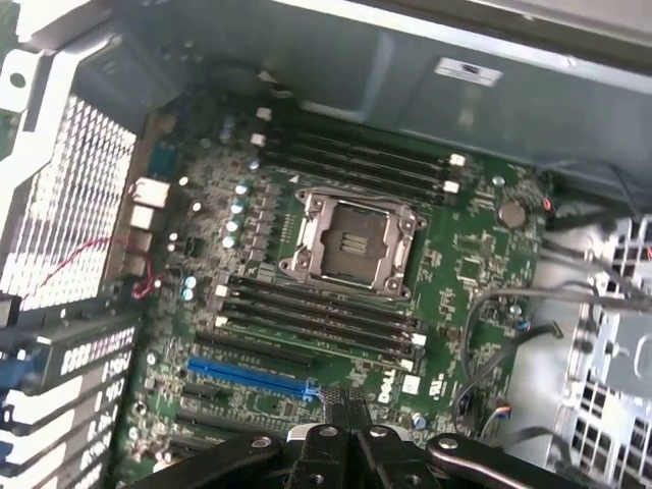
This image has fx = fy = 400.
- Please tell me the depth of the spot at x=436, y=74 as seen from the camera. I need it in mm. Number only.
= 216
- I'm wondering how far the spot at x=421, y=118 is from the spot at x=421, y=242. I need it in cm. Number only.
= 9.3
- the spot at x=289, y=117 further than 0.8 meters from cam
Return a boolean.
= False
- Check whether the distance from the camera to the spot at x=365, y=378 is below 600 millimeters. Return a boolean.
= True
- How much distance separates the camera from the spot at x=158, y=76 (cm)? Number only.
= 23.3
